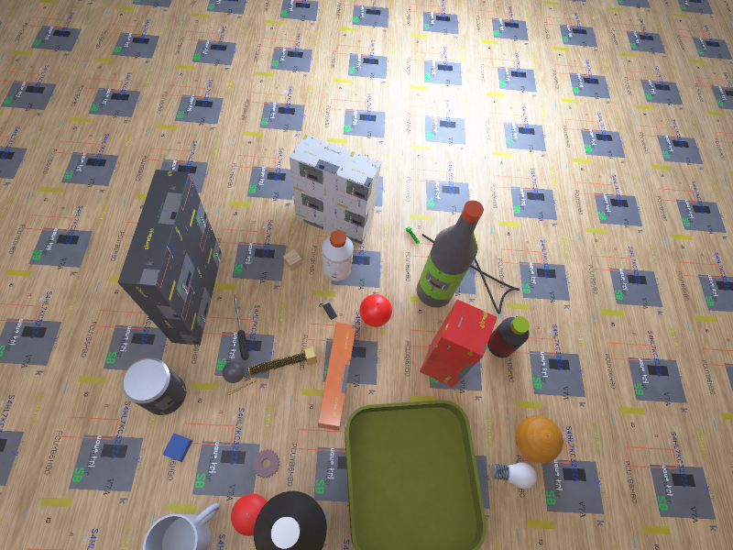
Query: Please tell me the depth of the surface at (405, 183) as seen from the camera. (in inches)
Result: about 44.1 inches
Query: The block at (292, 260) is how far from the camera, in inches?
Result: about 38.6 inches
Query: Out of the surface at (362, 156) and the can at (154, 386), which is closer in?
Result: the can at (154, 386)
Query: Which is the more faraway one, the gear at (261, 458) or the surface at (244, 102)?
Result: the surface at (244, 102)
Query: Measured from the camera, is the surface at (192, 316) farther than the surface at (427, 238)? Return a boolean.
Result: false
